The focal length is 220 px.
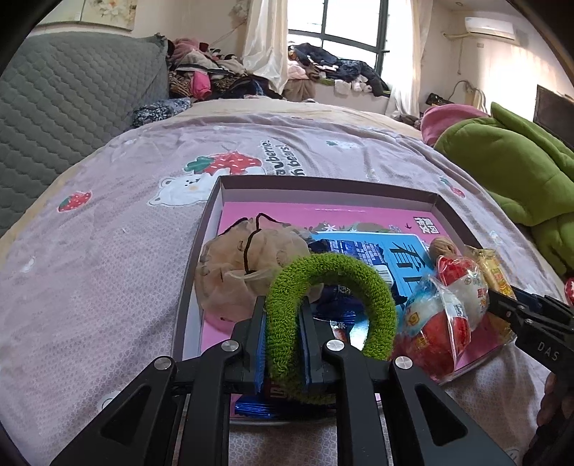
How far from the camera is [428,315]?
0.11 meters

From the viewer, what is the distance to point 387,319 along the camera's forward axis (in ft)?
0.34

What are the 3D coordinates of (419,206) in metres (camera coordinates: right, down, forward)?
(0.190, -0.055, 0.265)

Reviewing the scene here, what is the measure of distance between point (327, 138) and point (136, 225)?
43.2 cm

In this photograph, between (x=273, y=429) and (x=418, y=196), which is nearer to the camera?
(x=273, y=429)

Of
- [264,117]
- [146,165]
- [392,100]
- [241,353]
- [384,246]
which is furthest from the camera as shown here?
[392,100]

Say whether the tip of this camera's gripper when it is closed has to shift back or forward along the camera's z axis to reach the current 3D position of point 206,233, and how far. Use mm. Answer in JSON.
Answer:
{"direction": "forward", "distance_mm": 49}

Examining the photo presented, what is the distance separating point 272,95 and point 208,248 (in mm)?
1986

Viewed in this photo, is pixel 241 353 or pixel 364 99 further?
pixel 364 99

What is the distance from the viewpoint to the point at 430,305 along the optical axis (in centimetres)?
11.3

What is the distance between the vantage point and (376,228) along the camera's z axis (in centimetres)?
23.2

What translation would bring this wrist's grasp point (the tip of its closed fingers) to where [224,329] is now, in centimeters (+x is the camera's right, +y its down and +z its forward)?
(-4.0, 2.2, 0.8)

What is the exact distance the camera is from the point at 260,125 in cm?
51.1

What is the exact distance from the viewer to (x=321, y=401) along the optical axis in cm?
8.2

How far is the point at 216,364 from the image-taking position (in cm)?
6.7

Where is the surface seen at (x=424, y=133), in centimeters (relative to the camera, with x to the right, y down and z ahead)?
(50.4, -40.3, 59.8)

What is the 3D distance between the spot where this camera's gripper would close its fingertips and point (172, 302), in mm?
84

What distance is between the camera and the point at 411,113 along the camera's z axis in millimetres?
1928

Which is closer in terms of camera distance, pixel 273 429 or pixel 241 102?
pixel 273 429

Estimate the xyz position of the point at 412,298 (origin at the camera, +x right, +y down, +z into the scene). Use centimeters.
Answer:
(8.9, 3.7, 13.1)

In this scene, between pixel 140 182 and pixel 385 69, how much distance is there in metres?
3.48

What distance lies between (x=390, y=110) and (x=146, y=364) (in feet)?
10.00

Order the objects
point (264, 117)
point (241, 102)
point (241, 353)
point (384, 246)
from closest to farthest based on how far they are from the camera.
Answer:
point (241, 353) < point (384, 246) < point (264, 117) < point (241, 102)

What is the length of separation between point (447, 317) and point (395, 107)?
2.93 metres

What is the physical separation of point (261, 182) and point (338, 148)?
259mm

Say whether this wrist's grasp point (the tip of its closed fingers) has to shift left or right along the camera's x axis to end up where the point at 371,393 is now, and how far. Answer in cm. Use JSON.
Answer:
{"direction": "right", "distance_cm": 2.7}

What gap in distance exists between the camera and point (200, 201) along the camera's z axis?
242 millimetres
